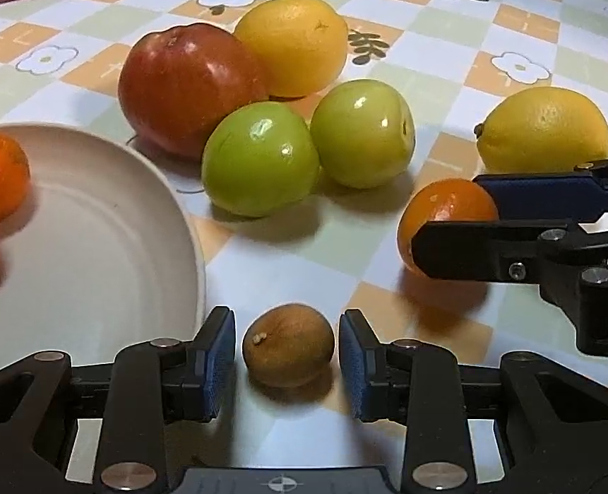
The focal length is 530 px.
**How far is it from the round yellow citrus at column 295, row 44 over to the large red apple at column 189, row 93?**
6.6 centimetres

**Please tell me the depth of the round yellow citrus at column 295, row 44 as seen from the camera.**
24.7 centimetres, roughly.

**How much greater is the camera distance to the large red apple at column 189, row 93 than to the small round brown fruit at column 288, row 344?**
Around 6.3 centimetres, I think.

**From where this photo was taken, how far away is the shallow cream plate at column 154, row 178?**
Depth: 19.8 centimetres.

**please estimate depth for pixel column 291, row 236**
It's about 22.0 centimetres away.

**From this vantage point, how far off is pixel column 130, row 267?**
19.5 centimetres or so.

